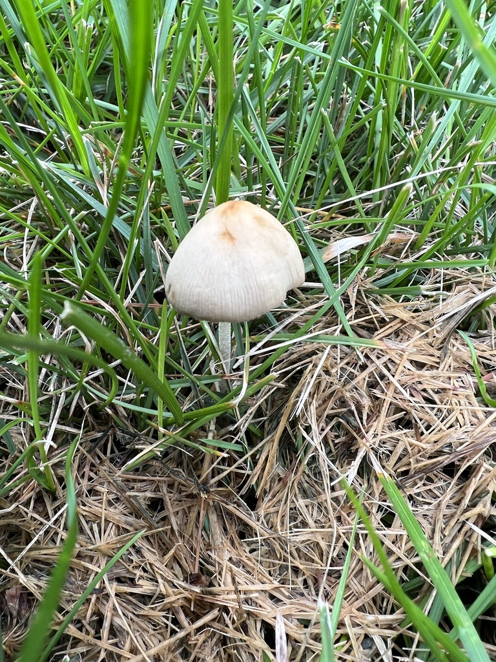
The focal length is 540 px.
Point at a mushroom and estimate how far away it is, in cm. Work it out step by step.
Location: (232, 268)
Opposite edges: (188, 314), (279, 222)
Size in pixels = √((279 − 188)² + (314 − 222)²) = 129 px
Physical size ≈ 2.3 cm
Depth = focal length × physical size / size in pixels = 540 × 2.3 / 129 = 9.6 cm
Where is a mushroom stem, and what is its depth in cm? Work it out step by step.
Location: (225, 345)
Opposite edges: (223, 322), (226, 374)
Size in pixels = √((226 − 223)² + (374 − 322)²) = 52 px
Physical size ≈ 1.2 cm
Depth = focal length × physical size / size in pixels = 540 × 1.2 / 52 = 12.5 cm
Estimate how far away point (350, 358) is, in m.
0.127
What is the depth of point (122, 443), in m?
0.120
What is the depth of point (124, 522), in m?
0.114
